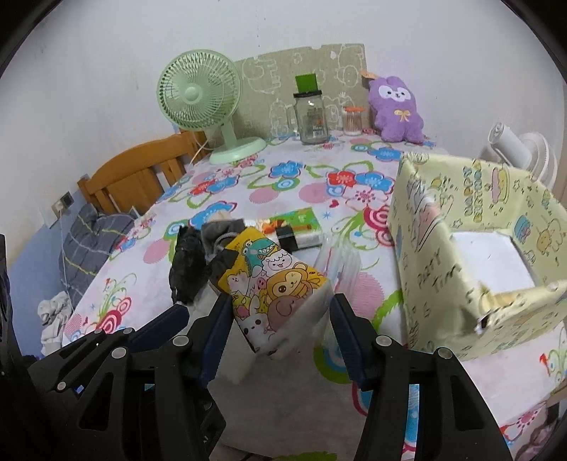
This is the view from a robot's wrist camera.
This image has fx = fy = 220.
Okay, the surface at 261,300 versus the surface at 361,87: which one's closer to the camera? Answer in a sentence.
The surface at 261,300 is the nearer one.

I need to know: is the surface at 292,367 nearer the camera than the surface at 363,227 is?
Yes.

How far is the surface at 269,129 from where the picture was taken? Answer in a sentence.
Its depth is about 0.641 meters.

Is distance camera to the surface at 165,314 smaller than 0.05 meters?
No.

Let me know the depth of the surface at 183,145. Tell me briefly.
0.670 meters.

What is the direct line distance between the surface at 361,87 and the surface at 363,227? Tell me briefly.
approx 0.520 meters

